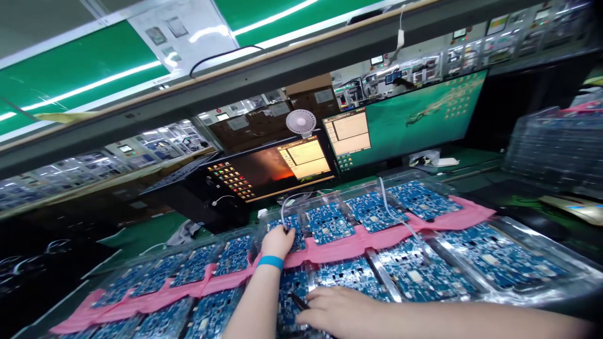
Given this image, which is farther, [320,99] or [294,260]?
[320,99]

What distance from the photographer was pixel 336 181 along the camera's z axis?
0.76 metres

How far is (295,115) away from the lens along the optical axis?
0.46 m

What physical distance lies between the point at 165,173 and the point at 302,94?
3.374 ft

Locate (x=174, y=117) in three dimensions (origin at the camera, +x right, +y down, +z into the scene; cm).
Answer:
(-63.7, -32.6, 71.3)

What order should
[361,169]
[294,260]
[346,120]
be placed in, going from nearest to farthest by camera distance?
[294,260] → [346,120] → [361,169]

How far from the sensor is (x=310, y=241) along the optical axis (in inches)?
15.40

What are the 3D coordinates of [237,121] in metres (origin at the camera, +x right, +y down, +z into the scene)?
(-0.398, -0.359, 0.850)

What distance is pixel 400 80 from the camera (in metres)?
2.83

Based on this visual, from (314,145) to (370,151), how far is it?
0.771 feet

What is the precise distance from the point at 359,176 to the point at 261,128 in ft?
2.14

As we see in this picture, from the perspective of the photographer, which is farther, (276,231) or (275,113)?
(275,113)

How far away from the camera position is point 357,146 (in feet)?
1.88

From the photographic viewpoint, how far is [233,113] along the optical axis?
3.02 metres

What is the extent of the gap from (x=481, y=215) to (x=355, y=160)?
1.270 feet

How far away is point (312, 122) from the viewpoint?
476mm

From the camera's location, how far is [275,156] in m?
0.54

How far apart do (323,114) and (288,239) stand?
851 millimetres

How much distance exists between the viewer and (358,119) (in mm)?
498

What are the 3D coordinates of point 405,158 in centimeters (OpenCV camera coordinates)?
(47.0, -7.0, 71.5)

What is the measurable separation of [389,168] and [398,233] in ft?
1.59

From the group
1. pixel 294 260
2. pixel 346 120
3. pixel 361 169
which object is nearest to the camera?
pixel 294 260
